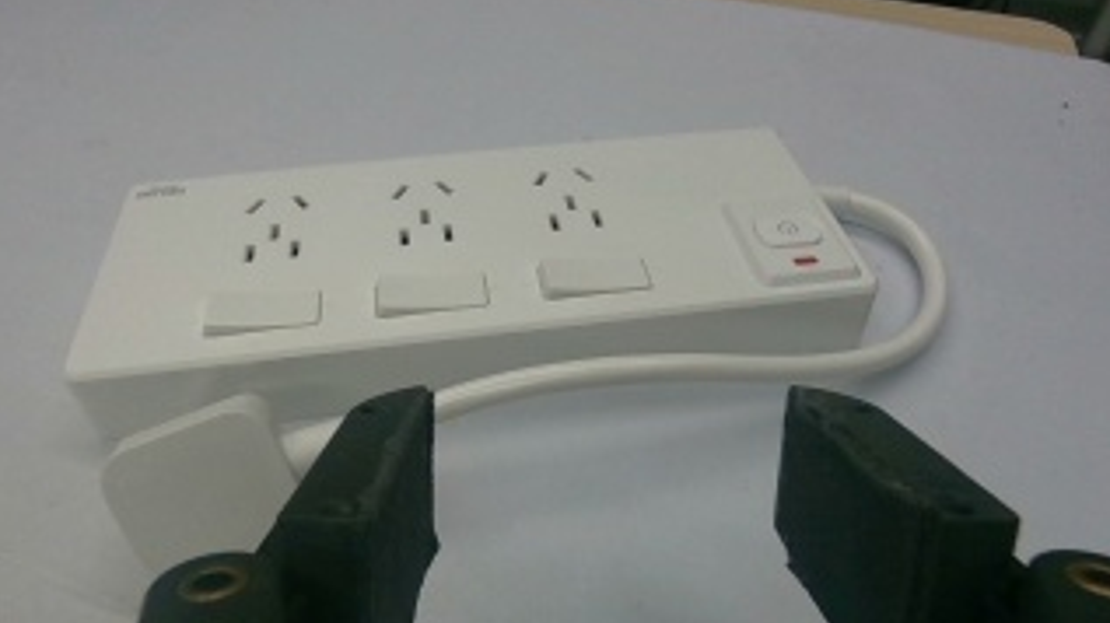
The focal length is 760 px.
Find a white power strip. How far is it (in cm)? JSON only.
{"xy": [320, 285], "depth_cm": 20.8}
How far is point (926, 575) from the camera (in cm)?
7.2
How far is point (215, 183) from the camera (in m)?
0.241
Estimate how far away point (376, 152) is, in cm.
29.8
